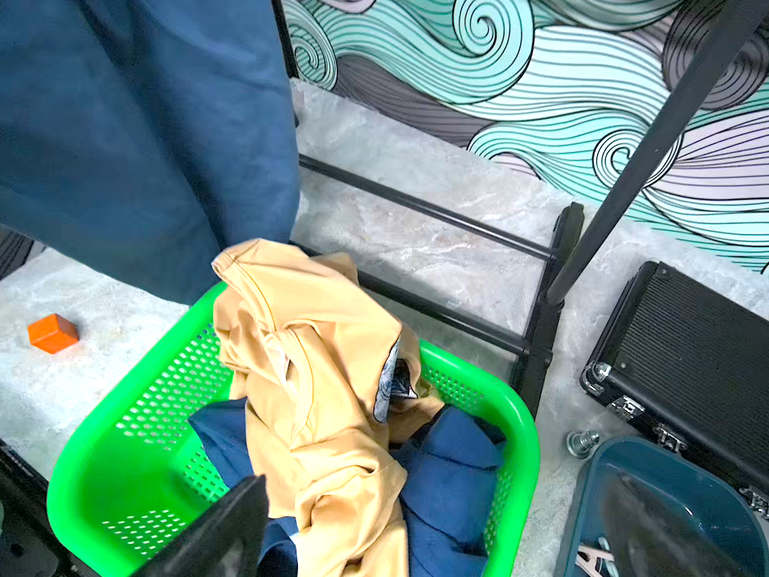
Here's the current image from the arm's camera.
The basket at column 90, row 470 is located 36 cm from the end effector's fingertips.
